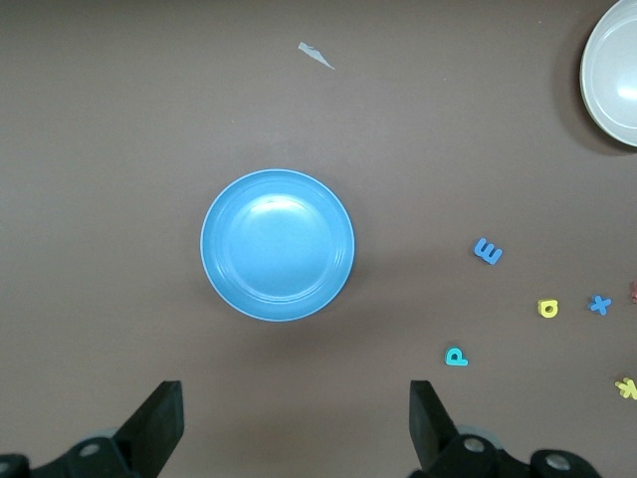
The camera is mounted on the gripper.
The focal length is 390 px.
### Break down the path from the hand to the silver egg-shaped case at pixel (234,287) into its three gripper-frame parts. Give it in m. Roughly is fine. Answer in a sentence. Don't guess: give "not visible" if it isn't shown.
not visible

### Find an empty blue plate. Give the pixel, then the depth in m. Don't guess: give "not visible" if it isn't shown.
(277,244), 0.51 meters

